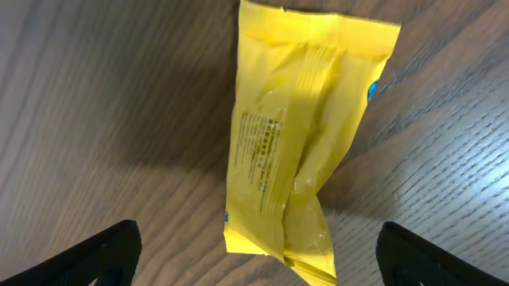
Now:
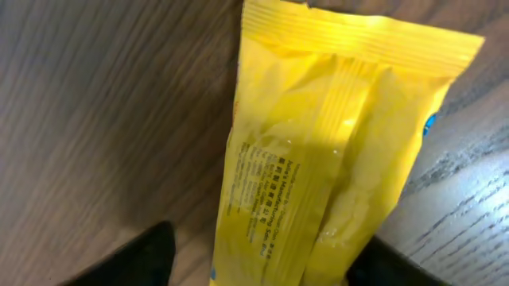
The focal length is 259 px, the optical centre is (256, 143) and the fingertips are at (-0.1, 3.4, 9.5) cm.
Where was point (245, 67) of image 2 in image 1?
[242, 56]
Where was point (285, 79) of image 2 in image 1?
[271, 63]
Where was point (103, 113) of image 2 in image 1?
[135, 101]
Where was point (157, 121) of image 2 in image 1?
[177, 103]
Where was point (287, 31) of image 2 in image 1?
[271, 28]
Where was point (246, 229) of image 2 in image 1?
[248, 174]
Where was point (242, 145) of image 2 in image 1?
[242, 114]
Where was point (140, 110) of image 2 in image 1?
[164, 96]
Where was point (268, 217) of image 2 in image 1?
[263, 162]
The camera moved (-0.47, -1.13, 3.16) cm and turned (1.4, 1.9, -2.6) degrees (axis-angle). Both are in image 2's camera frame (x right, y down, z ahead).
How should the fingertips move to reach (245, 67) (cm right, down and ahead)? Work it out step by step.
In image 1: (242, 56)
Lens distortion: small
With the camera's turn undone = (242, 56) rotated by (-1.4, -1.9, 2.6) degrees = (237, 62)
Shift in x = 237 - 245 = -8 px, too small to triangulate
Estimated depth: about 9.0 cm
Right of the camera = (x - centre x) * depth / focal length = (245 - 256) * 9.0 / 259 = -0.4 cm
Down from the camera = (y - centre y) * depth / focal length = (67 - 143) * 9.0 / 259 = -2.6 cm
Offset = (right, down, depth) - fingertips = (-0.4, -2.6, 9.0) - (-0.1, 3.4, 9.5) = (-0.3, -6.0, -0.5) cm
Between the fingers? no
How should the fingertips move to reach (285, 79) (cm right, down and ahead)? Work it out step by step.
In image 1: (271, 63)
Lens distortion: small
With the camera's turn undone = (271, 63) rotated by (-1.4, -1.9, 2.6) degrees = (266, 71)
Shift in x = 266 - 285 = -19 px
Pixels from centre = 266 - 256 = 10 px
Depth = (focal length * move right - pixels from centre * move ahead) / shift = (259 * (-0.47) - 10 * 3.16) / (-19) = (-121.73 - 31.6) / (-19) = -153.33 / (-19) = 8.1 cm
Right of the camera = (x - centre x) * depth / focal length = (285 - 256) * 8.1 / 259 = 0.9 cm
Down from the camera = (y - centre y) * depth / focal length = (79 - 143) * 8.1 / 259 = -2.0 cm
Offset = (right, down, depth) - fingertips = (0.9, -2.0, 8.1) - (-0.1, 3.4, 9.5) = (1.0, -5.4, -1.4) cm
Between the fingers? no
